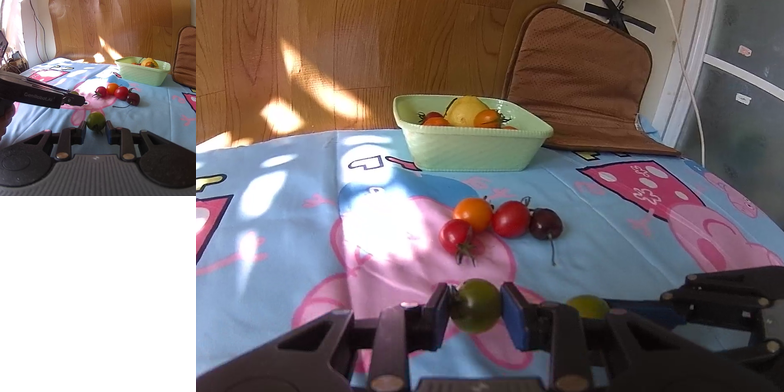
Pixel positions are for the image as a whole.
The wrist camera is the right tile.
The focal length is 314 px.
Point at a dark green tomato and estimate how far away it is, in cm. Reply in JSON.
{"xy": [475, 314], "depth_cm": 14.1}
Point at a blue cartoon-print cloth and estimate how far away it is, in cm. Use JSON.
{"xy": [262, 265], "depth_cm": 17.4}
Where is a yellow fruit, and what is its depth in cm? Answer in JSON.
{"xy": [468, 110], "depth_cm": 36.6}
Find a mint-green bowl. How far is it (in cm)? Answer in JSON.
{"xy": [472, 152], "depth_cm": 31.3}
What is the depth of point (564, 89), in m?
0.54
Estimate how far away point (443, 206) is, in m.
0.27
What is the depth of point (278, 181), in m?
0.26
